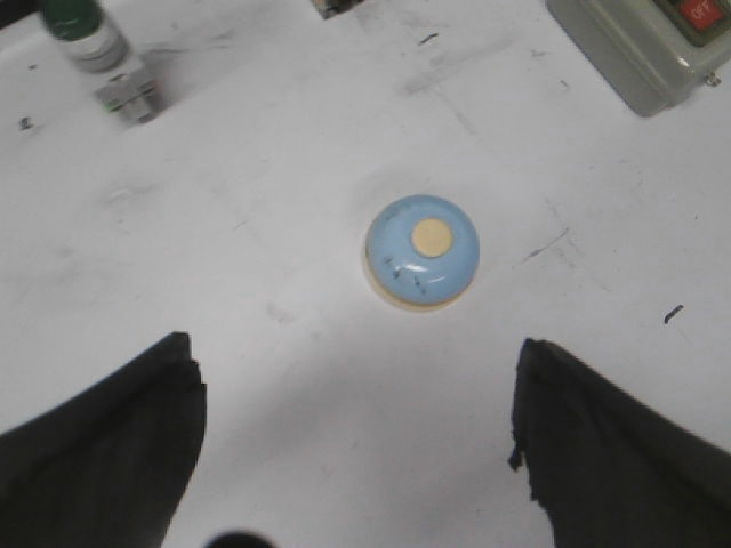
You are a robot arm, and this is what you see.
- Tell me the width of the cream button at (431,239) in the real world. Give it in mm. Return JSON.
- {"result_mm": 20}
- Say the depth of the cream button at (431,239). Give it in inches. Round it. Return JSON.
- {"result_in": 11}
